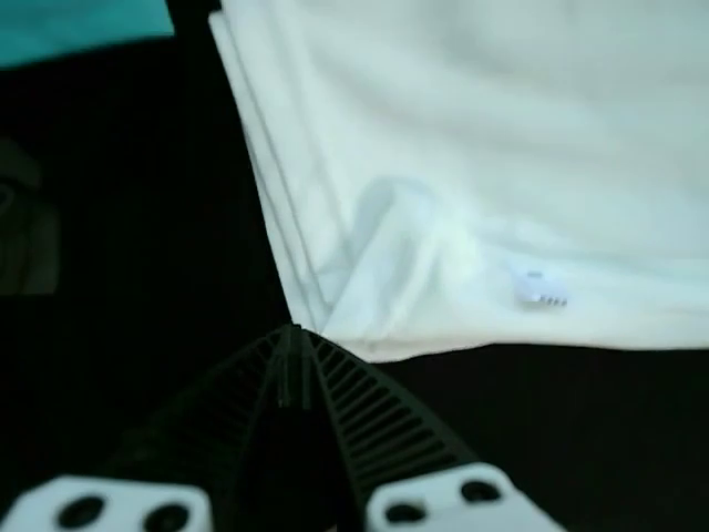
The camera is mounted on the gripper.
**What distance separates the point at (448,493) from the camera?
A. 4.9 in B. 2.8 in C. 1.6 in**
B. 2.8 in

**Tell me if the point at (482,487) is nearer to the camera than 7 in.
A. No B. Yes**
B. Yes

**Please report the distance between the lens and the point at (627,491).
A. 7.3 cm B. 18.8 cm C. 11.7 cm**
B. 18.8 cm

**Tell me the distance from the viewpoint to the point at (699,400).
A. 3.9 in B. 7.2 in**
B. 7.2 in

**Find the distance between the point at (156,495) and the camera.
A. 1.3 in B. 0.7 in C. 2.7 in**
C. 2.7 in

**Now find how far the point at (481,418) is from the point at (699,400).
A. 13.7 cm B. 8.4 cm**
B. 8.4 cm

